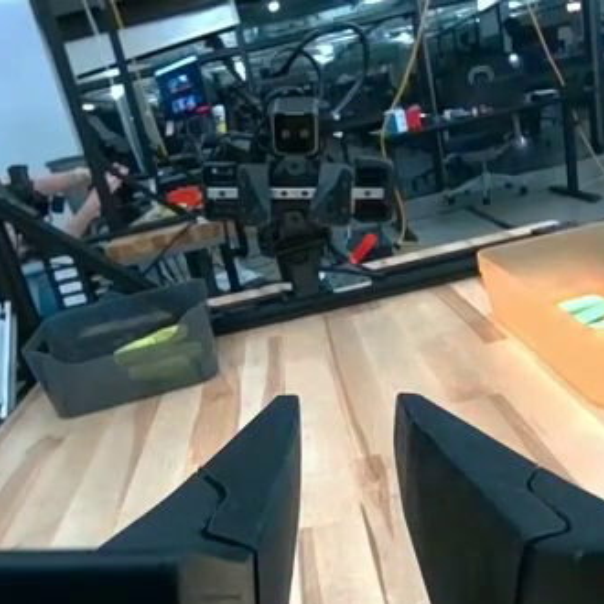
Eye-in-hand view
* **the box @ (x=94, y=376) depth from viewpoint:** 24 in
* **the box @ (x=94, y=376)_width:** 7 in
